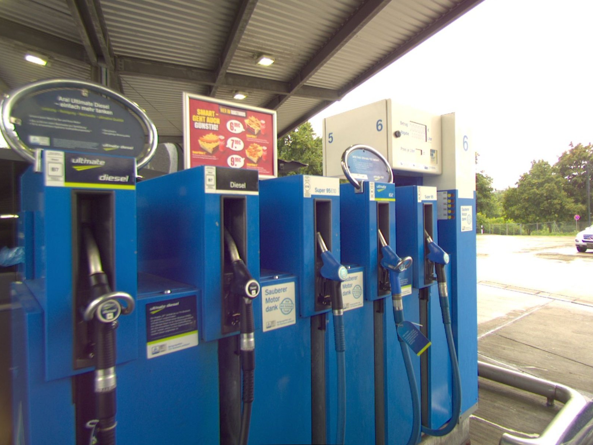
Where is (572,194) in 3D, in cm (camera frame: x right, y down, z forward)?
(3971, -392, 5188)

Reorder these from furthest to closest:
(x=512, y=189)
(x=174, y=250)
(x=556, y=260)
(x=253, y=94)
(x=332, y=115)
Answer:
(x=512, y=189) > (x=556, y=260) > (x=174, y=250) > (x=332, y=115) > (x=253, y=94)

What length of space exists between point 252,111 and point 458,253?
16951mm

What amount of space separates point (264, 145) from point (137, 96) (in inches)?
29.1

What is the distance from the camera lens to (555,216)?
47.8 meters

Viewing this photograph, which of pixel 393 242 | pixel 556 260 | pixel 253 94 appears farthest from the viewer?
pixel 393 242

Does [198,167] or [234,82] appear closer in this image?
[198,167]

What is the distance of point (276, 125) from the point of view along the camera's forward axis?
149cm

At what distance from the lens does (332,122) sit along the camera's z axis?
2.23 metres

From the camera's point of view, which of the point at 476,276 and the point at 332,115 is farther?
the point at 476,276

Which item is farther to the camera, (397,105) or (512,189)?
(512,189)

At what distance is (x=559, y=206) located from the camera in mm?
47297

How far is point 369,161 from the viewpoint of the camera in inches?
71.3

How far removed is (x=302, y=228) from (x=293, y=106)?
2.44ft

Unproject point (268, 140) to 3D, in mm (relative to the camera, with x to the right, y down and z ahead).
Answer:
(-118, -334, 1559)

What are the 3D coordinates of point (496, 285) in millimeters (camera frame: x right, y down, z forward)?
(4670, 1413, 8505)

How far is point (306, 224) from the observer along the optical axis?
2140mm

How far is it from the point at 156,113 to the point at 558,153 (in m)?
67.0

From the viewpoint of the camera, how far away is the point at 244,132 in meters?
1.48

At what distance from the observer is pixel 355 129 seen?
2042 millimetres

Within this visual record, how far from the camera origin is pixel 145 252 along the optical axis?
233cm

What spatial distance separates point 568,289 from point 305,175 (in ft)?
28.1

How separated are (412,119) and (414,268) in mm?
10278
